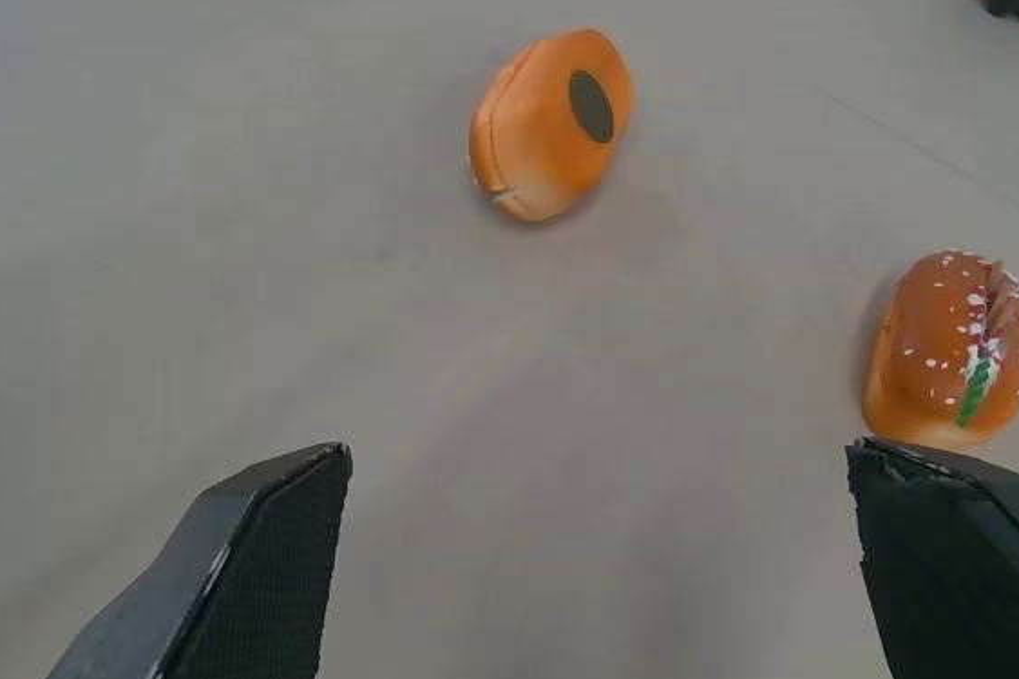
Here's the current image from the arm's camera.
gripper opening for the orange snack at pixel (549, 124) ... 2.0 inches
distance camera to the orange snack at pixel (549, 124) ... 9.6 inches
